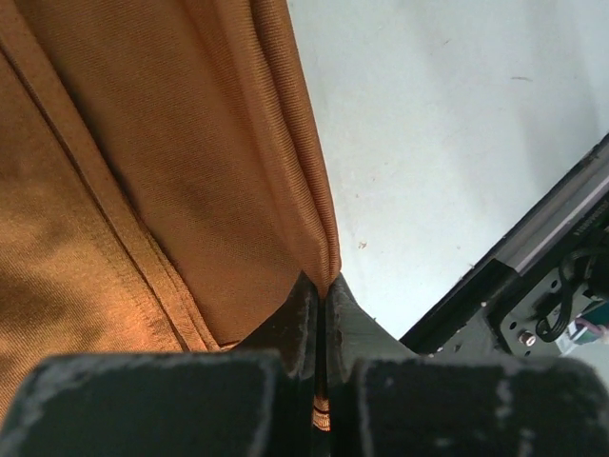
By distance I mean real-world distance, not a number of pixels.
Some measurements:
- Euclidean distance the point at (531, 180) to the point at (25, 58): 24 centimetres.
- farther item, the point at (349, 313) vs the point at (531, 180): The point at (531, 180).
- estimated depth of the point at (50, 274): 15 centimetres.
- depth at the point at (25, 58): 12 centimetres.
